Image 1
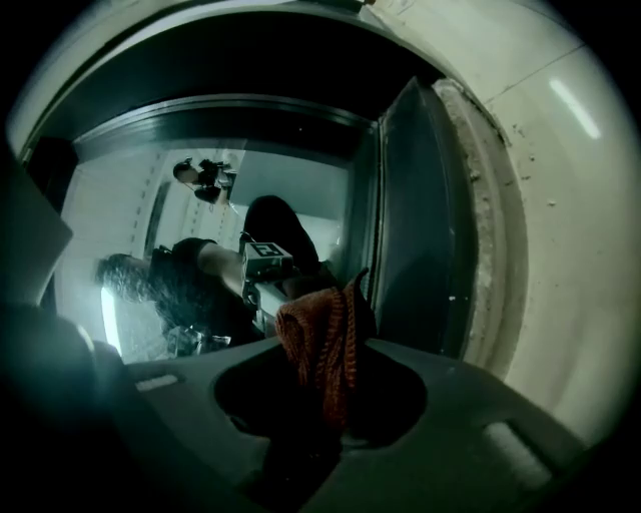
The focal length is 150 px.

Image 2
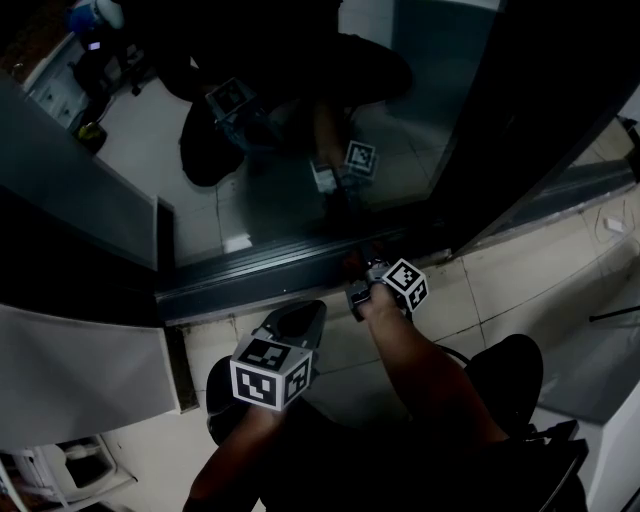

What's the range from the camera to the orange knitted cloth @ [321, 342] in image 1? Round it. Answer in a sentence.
That's 0.08 meters.
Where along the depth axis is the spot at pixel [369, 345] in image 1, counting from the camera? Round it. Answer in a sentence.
I'd say 0.08 meters.
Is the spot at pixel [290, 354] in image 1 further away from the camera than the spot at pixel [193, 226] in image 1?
No.
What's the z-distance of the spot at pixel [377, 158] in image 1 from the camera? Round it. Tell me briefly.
Somewhere near 0.15 meters.
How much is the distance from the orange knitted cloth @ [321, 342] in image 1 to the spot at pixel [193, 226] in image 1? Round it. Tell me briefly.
Around 4.17 meters.
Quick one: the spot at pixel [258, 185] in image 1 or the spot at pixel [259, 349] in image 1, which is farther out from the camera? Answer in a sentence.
The spot at pixel [258, 185] in image 1 is the more distant one.
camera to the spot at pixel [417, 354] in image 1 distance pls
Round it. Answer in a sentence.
It's 0.06 meters away.
